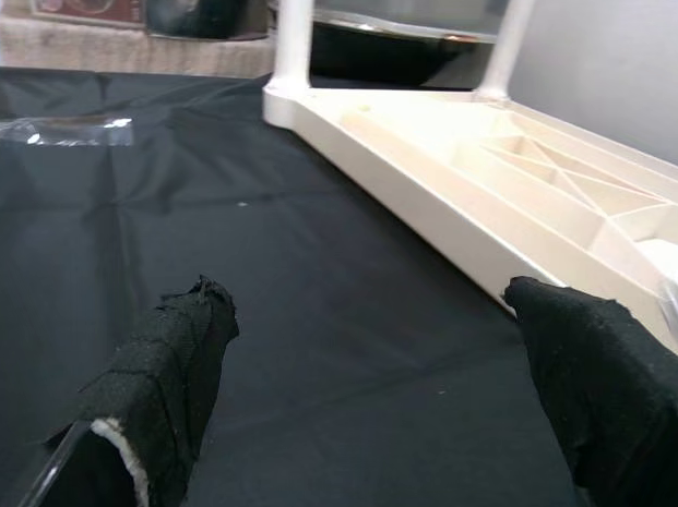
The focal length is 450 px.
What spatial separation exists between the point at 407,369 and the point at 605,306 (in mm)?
142

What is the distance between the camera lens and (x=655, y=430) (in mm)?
60

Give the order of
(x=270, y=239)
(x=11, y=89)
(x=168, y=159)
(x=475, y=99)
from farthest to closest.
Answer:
(x=475, y=99) > (x=11, y=89) > (x=168, y=159) > (x=270, y=239)

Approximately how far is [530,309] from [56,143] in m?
0.394

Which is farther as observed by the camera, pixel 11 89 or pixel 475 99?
pixel 475 99

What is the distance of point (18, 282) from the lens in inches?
8.73

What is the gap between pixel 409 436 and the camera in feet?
0.592

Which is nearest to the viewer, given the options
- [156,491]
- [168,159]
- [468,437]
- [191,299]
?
[156,491]

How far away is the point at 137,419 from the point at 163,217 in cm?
25.1

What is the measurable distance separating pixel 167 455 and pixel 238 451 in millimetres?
105

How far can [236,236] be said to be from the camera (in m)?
0.285

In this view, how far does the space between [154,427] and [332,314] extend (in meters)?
0.173

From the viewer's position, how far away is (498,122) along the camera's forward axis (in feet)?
1.866

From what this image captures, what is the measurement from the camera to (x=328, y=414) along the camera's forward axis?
0.601ft

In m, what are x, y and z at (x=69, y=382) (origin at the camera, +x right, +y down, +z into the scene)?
(-0.109, 0.052, 0.179)

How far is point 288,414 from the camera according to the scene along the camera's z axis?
0.592 feet

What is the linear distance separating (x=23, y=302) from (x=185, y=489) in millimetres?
186

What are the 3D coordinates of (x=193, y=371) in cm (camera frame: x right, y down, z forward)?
(-2.5, 2.1, 7.7)

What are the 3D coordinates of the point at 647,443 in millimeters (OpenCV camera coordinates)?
(44, 27, 62)

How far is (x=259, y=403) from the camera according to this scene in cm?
18.3

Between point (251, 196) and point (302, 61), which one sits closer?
point (251, 196)

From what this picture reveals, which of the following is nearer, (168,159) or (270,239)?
(270,239)

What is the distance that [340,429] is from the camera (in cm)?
17.9
